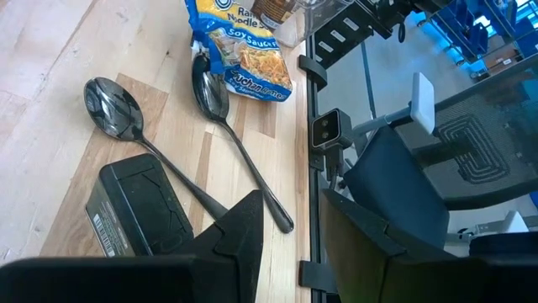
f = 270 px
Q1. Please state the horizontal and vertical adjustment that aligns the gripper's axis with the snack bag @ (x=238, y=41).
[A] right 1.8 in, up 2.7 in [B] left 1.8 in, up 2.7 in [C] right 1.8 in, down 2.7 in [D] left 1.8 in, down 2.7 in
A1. B

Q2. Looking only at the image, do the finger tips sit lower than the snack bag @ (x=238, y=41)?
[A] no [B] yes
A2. B

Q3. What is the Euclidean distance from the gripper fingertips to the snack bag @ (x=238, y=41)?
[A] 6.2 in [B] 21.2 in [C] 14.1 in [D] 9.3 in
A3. D

